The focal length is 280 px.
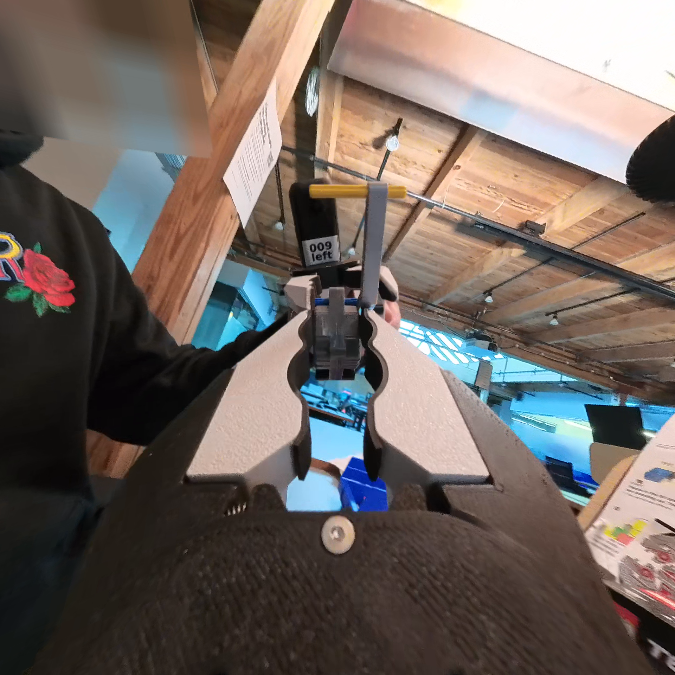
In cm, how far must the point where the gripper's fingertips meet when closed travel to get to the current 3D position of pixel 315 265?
16.3

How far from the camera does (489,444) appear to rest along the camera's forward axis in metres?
0.069

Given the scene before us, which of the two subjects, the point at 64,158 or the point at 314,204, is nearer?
the point at 314,204

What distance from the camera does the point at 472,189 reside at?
10.057 ft

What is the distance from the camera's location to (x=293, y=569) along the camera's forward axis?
4.5 cm

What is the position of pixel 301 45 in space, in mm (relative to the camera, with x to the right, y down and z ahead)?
(-145, -1177, 1140)

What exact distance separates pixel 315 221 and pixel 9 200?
0.898 feet

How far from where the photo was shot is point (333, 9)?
176.7 centimetres

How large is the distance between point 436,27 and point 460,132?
4.220 feet

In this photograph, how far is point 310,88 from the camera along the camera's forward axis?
2.093 meters

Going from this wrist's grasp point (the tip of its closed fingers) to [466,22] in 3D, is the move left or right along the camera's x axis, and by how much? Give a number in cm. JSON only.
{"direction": "right", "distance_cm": 64.3}

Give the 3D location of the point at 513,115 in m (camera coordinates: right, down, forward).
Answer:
(0.860, -1.083, 1.384)

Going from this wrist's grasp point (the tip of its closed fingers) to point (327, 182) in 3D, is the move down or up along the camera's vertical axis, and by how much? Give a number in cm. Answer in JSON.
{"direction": "up", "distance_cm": 20.9}

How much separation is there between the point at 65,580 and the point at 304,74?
3.333 m

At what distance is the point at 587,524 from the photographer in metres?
0.443

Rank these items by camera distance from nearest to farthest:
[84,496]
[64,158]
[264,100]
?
[84,496] < [264,100] < [64,158]

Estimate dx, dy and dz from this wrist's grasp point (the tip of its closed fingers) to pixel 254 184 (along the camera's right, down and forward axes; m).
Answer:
(-0.322, -0.581, 0.949)

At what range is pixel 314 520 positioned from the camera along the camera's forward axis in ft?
0.169

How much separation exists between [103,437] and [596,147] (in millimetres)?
2423

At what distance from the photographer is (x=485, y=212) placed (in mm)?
3316

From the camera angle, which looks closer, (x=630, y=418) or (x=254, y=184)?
(x=254, y=184)

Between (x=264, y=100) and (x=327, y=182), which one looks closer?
(x=327, y=182)

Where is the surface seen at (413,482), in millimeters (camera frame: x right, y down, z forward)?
(17, 33, 65)

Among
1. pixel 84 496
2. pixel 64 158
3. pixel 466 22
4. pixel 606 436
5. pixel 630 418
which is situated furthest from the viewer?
pixel 64 158

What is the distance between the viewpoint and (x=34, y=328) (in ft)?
0.825

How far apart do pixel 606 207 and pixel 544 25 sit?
2246 mm

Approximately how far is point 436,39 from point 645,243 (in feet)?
10.821
